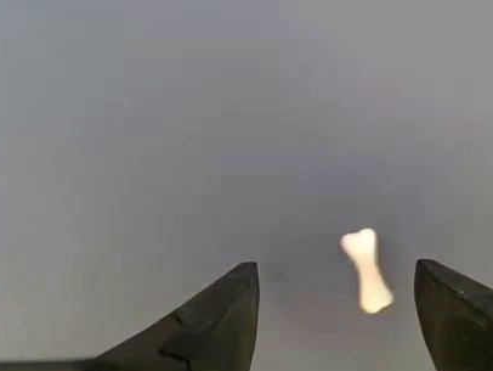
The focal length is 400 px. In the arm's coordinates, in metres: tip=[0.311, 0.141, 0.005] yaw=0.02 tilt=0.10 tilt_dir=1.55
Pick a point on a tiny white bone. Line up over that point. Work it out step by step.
Tiny white bone: pixel (366, 270)
Spot straight below the gripper: (332, 270)
Offset right in the picture ≈ 0.010 m
Offset up in the picture ≈ 0.000 m
Picture right, in the arm's axes = (cos(yaw), sin(yaw)) = (cos(0.02), sin(0.02)) = (1.000, 0.020)
Picture up, in the arm's axes = (-sin(yaw), cos(yaw)) = (-0.020, 1.000)
Move = offset right · picture right + offset up · picture up = 0.010 · (1.000, 0.020) + 0.000 · (-0.020, 1.000) = (0.010, 0.000) m
Goal = tip + move = (0.311, 0.141) + (0.010, 0.000) = (0.321, 0.141) m
Distance to move = √(0.010² + 0.000²) = 0.010 m
Lined up to begin with (within 0.02 m)? 0.010 < 0.02, so yes
